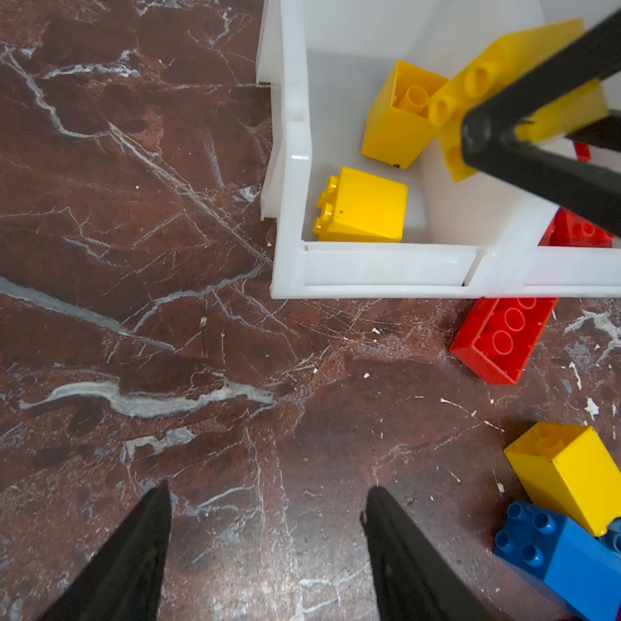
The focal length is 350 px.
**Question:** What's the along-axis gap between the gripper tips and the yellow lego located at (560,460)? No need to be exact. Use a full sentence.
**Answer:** Projected onto the approach axis, the distance from the fingertips to the yellow lego located at (560,460) comes to 6 cm.

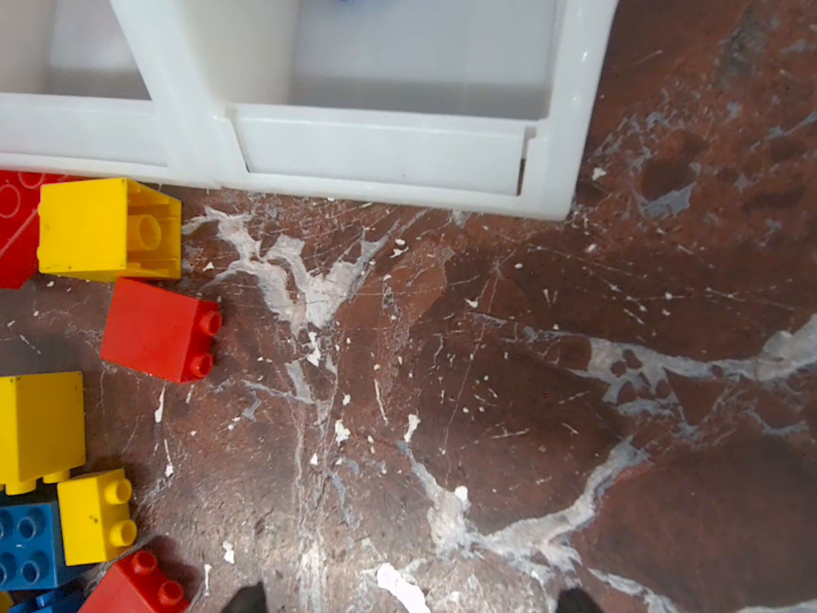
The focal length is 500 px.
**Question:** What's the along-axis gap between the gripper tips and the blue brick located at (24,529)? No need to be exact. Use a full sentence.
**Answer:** Projected onto the approach axis, the distance from the fingertips to the blue brick located at (24,529) comes to 8 cm.

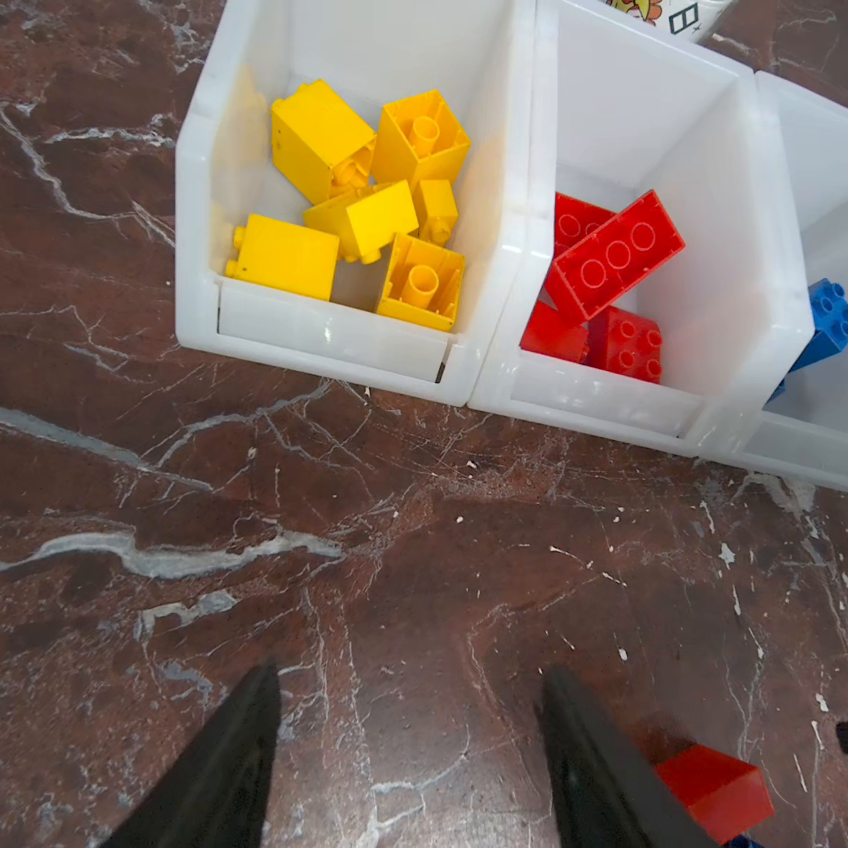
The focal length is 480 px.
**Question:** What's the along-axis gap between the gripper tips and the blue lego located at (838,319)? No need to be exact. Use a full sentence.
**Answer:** Projected onto the approach axis, the distance from the fingertips to the blue lego located at (838,319) comes to 20 cm.

